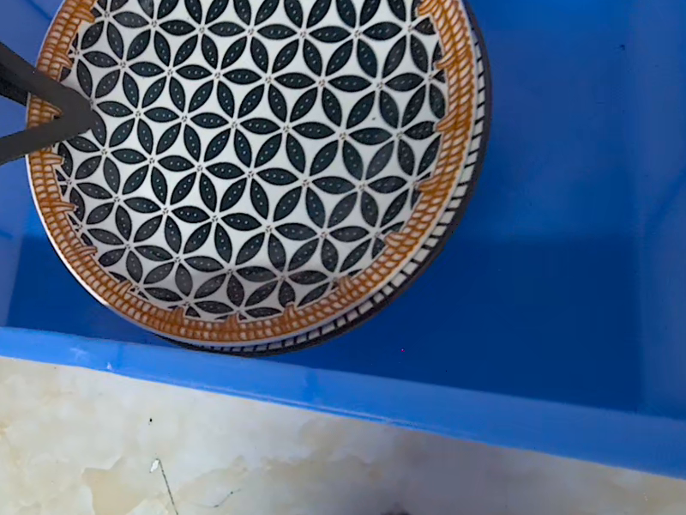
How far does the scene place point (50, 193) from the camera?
27.3 cm

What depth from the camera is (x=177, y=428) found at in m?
0.298

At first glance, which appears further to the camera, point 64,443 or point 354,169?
point 64,443

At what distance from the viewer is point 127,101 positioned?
290mm

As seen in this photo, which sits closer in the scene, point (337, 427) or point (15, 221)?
point (337, 427)

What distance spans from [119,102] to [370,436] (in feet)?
0.652

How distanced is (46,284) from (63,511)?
0.415 ft

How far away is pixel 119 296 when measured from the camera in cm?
26.3

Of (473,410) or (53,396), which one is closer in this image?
(473,410)

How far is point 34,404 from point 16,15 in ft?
0.796

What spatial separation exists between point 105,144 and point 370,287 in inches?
6.19

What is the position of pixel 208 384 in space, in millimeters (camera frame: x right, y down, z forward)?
(-46, 41, 196)

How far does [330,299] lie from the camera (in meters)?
0.246

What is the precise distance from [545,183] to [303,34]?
123mm

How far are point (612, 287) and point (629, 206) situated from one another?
32 mm

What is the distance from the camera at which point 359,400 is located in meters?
0.183

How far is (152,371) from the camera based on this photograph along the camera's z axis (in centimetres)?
20.2

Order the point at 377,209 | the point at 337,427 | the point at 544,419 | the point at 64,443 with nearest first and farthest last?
the point at 544,419, the point at 377,209, the point at 337,427, the point at 64,443

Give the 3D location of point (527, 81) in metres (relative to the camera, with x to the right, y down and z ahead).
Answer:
(0.077, -0.076, 0.293)

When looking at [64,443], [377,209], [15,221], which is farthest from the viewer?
[15,221]

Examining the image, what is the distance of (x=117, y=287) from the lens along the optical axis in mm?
265

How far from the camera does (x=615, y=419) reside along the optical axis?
6.63 inches

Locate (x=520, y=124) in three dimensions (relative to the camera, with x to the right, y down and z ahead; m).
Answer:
(0.073, -0.056, 0.289)
